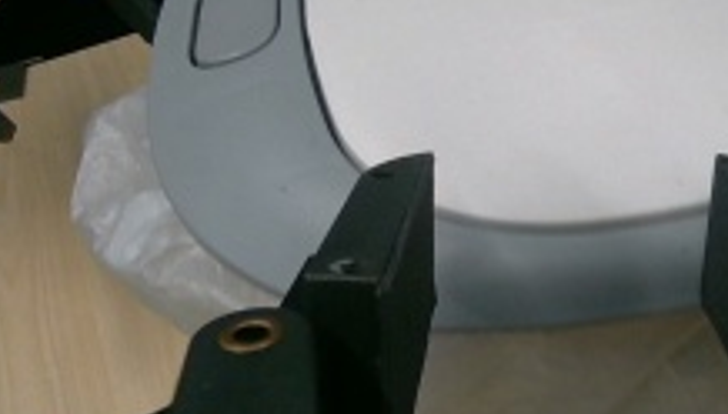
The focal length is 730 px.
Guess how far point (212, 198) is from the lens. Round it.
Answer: approx. 14 centimeters
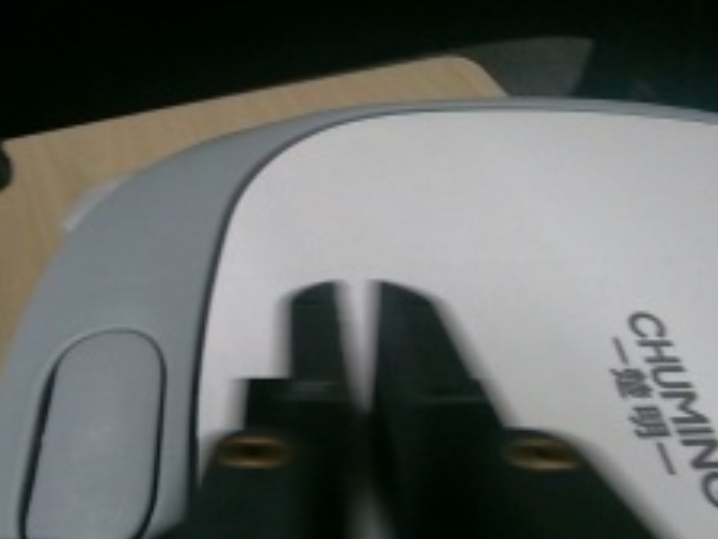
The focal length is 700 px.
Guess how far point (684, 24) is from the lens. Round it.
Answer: approx. 154 centimeters
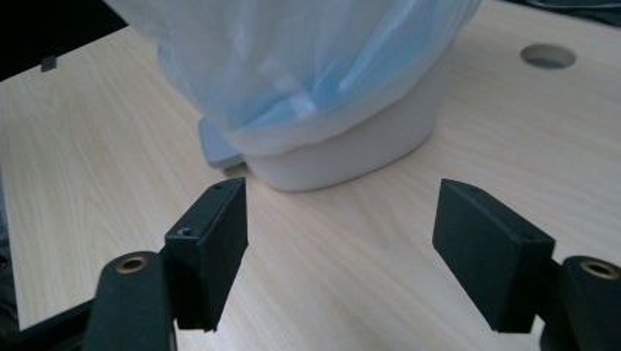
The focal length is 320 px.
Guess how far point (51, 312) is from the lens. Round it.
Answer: approx. 23 centimeters
